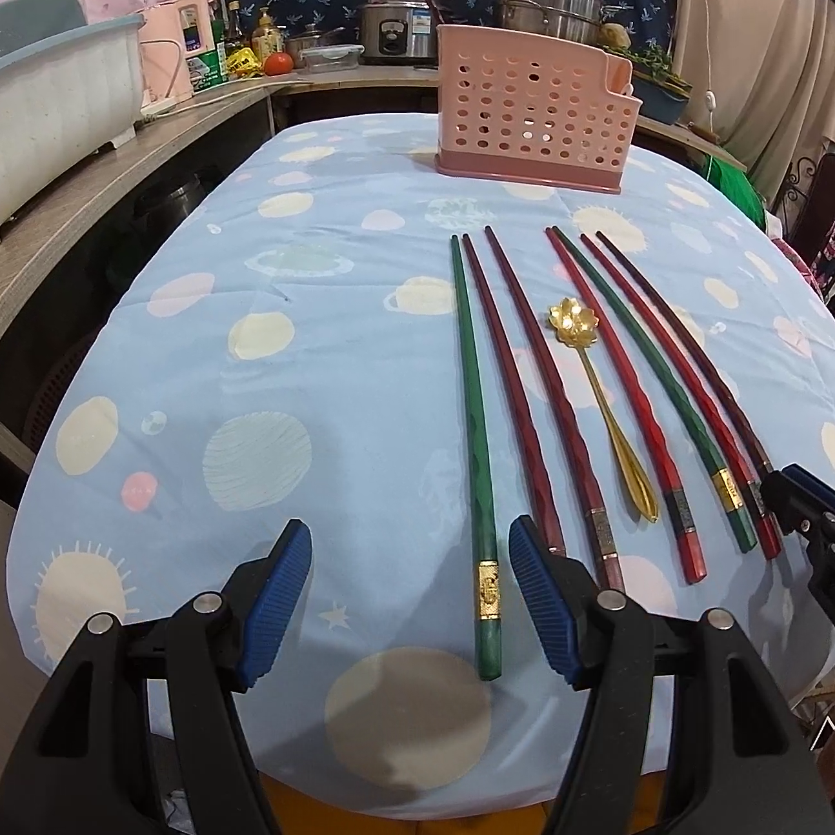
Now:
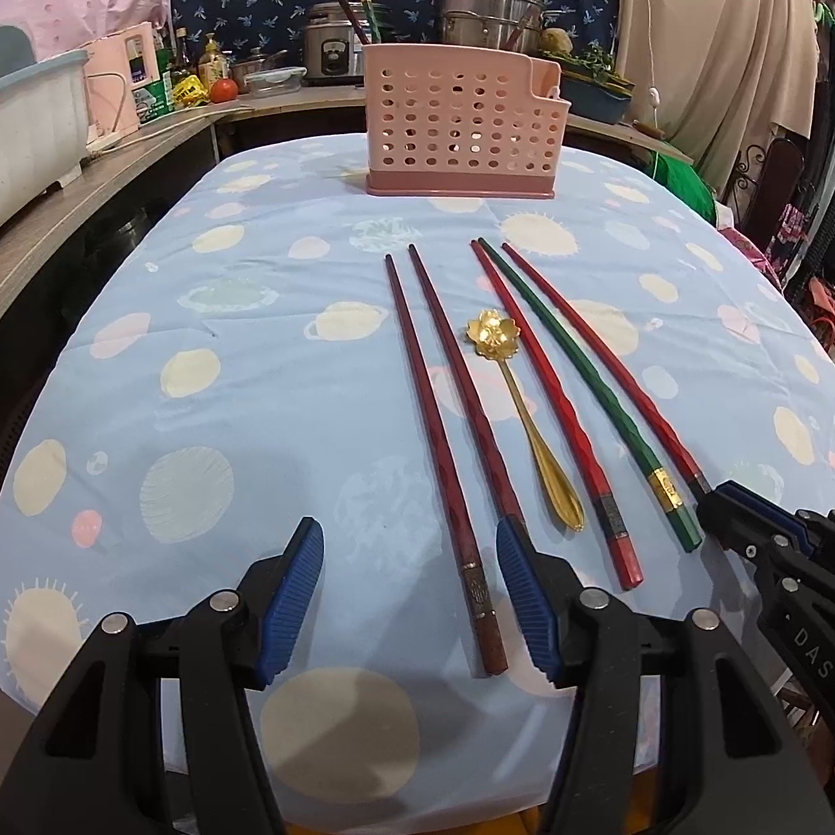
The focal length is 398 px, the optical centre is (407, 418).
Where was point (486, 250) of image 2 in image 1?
[561, 239]
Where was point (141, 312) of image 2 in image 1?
[205, 272]
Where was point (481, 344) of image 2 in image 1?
[562, 331]
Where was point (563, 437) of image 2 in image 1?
[638, 430]
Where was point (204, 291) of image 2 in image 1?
[274, 255]
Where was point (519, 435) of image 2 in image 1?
[599, 423]
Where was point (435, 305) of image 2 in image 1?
[515, 287]
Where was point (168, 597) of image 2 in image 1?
[230, 568]
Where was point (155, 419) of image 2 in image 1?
[222, 380]
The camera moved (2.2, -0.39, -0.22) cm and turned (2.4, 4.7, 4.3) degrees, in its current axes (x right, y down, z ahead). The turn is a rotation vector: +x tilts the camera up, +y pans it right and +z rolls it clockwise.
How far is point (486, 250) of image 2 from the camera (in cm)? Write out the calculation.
Match in image 1: (561, 239)
Lens distortion: too large to triangulate
Depth ~ 25.8 cm
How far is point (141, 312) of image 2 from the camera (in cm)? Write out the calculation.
Match in image 1: (205, 272)
Lens distortion: too large to triangulate
Depth ~ 22.0 cm
